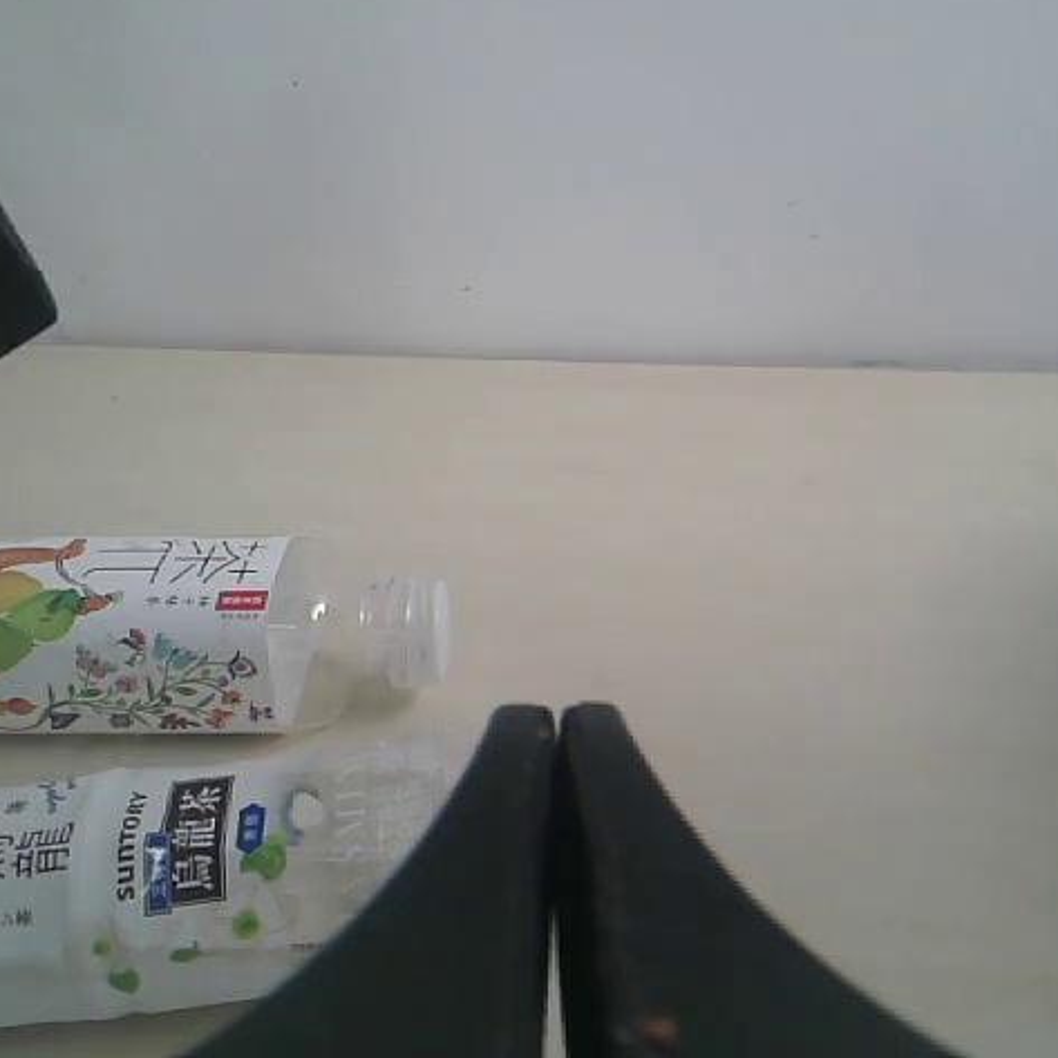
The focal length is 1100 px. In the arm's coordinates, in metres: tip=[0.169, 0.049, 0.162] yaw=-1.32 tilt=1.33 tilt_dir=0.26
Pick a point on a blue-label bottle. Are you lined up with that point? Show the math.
Blue-label bottle: pixel (65, 891)
Spot straight below the gripper: below the picture
Gap right in the picture ≈ -0.123 m
Gap up in the picture ≈ 0.090 m
Picture right, in the arm's axes = (cos(yaw), sin(yaw)) = (cos(-1.32), sin(-1.32)) = (0.248, -0.969)
Picture up, in the arm's axes = (-sin(yaw), cos(yaw)) = (0.969, 0.248)
Move = gap right * picture right + gap up * picture up = -0.123 * (0.248, -0.969) + 0.090 * (0.969, 0.248) = (0.057, 0.142) m
New position = tip + move = (0.169, 0.049) + (0.057, 0.142) = (0.226, 0.191) m
Distance to move = sqrt(0.057^2 + 0.142^2) = 0.153 m
Lined up (within 0.02 m)? 0.153 >= 0.02, so no
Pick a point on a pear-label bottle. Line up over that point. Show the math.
Pear-label bottle: pixel (177, 634)
Spot straight below the gripper: below the picture
Gap right in the picture ≈ -0.128 m
Gap up in the picture ≈ 0.197 m
Picture right, in the arm's axes = (cos(yaw), sin(yaw)) = (cos(-1.32), sin(-1.32)) = (0.248, -0.969)
Picture up, in the arm's axes = (-sin(yaw), cos(yaw)) = (0.969, 0.248)
Move = gap right * picture right + gap up * picture up = -0.128 * (0.248, -0.969) + 0.197 * (0.969, 0.248) = (0.159, 0.173) m
New position = tip + move = (0.169, 0.049) + (0.159, 0.173) = (0.328, 0.222) m
Distance to move = sqrt(0.159^2 + 0.173^2) = 0.235 m
Lined up already (within 0.02 m)? 0.235 >= 0.02, so no
